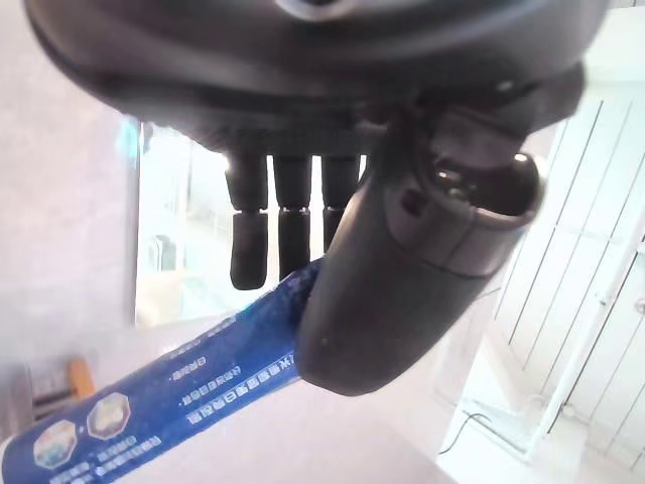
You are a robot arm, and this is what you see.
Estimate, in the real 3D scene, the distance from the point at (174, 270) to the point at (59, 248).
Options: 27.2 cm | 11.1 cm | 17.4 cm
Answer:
11.1 cm
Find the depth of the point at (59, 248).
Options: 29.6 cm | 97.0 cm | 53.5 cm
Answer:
29.6 cm
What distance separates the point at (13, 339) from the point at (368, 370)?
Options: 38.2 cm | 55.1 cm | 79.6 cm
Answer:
38.2 cm
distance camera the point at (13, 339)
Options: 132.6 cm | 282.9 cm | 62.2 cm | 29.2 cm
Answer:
29.2 cm
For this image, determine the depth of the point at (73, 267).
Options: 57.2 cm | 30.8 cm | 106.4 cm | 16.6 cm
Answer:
30.8 cm
